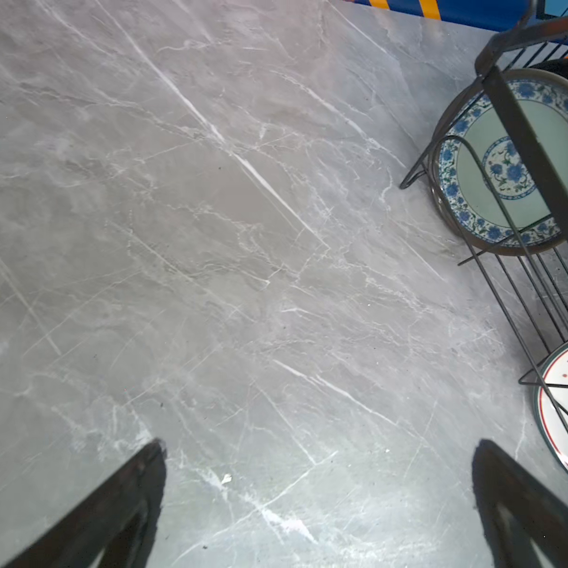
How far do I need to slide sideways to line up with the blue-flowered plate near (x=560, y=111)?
18.4 cm to the right

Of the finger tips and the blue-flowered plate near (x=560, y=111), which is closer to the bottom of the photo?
the finger tips

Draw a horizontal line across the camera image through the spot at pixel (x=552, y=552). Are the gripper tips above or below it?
above

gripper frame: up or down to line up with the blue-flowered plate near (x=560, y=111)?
up

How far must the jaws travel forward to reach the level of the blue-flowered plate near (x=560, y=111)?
20.2 cm

